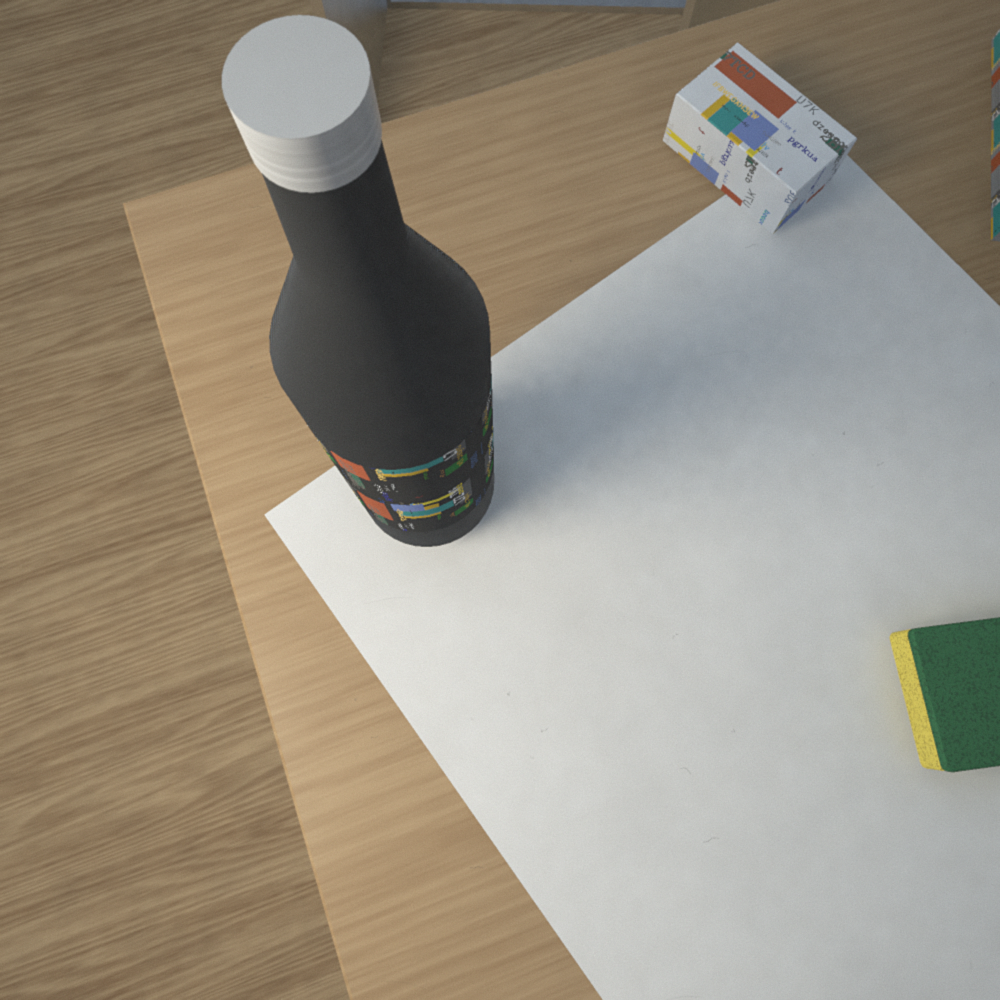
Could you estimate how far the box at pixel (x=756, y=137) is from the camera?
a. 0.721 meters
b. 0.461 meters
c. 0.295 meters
b
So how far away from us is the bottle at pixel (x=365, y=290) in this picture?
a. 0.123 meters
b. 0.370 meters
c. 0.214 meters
c
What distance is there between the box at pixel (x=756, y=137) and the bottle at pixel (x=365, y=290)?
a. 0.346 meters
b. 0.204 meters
a
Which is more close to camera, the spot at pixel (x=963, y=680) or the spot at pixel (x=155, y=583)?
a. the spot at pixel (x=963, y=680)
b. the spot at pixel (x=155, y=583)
a
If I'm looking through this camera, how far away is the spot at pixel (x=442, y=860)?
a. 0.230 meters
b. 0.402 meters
b
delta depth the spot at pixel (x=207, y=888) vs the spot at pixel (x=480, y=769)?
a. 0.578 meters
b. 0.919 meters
a
